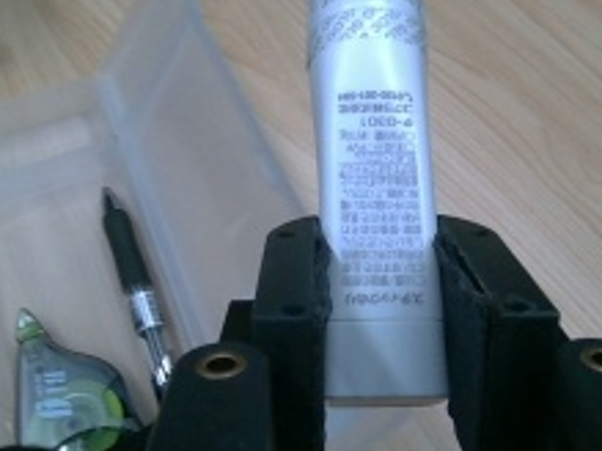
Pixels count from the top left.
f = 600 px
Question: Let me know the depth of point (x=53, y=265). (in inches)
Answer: 9.9 inches from the camera.

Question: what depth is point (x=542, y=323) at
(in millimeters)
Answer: About 71 millimeters from the camera.

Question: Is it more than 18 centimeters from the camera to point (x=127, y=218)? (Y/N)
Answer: Y.

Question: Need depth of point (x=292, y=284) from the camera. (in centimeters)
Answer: Around 8.0 centimeters.

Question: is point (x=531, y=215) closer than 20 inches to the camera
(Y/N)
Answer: Y.

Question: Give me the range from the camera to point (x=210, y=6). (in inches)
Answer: 13.3 inches or so.

